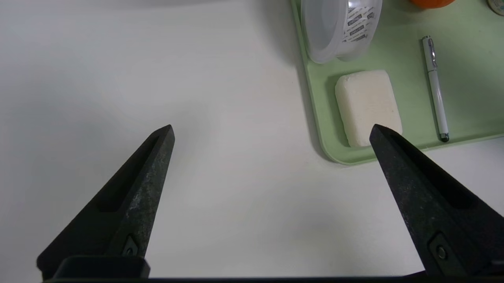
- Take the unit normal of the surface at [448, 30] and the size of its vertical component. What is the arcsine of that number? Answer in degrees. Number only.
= 90
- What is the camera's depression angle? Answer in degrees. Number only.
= 81
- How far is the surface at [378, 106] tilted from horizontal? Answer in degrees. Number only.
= 1
